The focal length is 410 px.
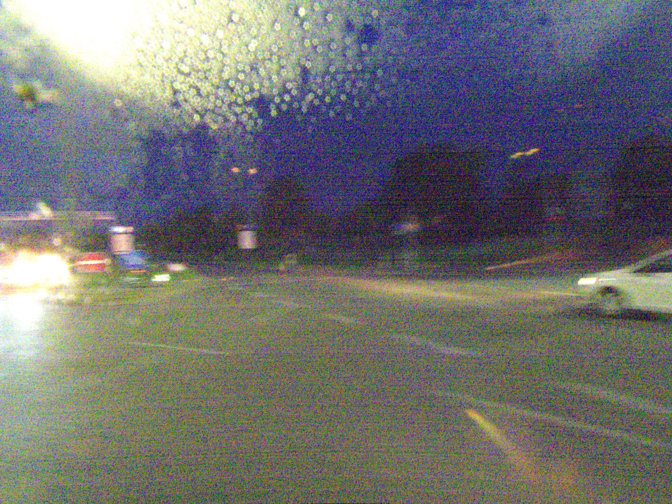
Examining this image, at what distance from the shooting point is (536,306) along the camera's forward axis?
33.1 ft

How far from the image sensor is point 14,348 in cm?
677

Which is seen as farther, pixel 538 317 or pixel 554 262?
pixel 554 262

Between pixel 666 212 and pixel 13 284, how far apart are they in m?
49.7

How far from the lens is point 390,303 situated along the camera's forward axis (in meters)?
11.1

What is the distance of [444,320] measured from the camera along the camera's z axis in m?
8.46

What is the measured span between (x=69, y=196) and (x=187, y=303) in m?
6.45

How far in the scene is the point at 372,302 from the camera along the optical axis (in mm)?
11496

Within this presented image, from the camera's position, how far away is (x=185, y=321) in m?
9.00

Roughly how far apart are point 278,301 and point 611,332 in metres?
8.23

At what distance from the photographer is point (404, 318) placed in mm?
8854

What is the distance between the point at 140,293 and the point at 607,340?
13.6m

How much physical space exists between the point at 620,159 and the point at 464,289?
43.9 meters

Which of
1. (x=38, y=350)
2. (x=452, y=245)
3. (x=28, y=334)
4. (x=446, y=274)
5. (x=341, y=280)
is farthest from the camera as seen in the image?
(x=452, y=245)

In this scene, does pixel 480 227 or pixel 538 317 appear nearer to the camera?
pixel 538 317

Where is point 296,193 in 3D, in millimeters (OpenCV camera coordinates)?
(-4383, -6291, 46730)

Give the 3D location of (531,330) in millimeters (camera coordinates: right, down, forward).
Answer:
(3466, 1341, 7234)

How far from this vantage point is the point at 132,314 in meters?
10.2

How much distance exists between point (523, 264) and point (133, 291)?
22843mm

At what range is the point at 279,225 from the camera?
156 ft

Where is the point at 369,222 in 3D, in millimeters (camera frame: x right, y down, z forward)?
(3313, -2728, 40136)

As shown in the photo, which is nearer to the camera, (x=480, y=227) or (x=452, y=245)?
(x=452, y=245)

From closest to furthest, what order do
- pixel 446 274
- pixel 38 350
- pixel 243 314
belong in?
pixel 38 350 < pixel 243 314 < pixel 446 274
